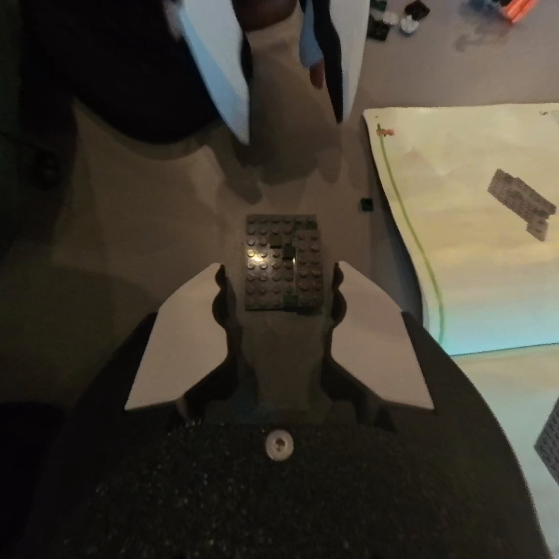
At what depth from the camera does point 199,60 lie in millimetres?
109

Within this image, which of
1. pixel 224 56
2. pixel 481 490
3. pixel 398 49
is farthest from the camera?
pixel 398 49

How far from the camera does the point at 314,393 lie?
0.14 m

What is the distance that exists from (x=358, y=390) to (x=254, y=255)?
0.11 m

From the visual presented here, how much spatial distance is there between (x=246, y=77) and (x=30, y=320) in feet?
0.70

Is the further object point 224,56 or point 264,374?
point 264,374

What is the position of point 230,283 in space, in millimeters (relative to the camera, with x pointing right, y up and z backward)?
(-32, -3, -154)

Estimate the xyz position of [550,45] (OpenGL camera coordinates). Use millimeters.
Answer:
(245, 212, -213)

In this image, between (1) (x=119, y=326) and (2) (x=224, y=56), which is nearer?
(2) (x=224, y=56)

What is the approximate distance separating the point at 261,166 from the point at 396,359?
0.514ft

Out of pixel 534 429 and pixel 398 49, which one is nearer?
pixel 534 429

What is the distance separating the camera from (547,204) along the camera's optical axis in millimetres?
159

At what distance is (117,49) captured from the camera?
0.17 metres

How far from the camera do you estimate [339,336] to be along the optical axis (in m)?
0.08

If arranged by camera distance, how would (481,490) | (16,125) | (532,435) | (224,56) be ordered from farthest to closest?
(16,125)
(532,435)
(224,56)
(481,490)

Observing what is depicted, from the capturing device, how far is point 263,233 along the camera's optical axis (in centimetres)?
16.1

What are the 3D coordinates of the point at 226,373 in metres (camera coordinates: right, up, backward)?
(-0.016, -0.028, -0.071)

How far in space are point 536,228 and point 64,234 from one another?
309mm

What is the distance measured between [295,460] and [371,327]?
50 mm

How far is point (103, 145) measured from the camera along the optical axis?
0.570ft

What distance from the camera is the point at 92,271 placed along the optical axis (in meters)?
0.15

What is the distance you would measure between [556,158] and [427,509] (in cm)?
26.2

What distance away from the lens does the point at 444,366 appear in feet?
0.23
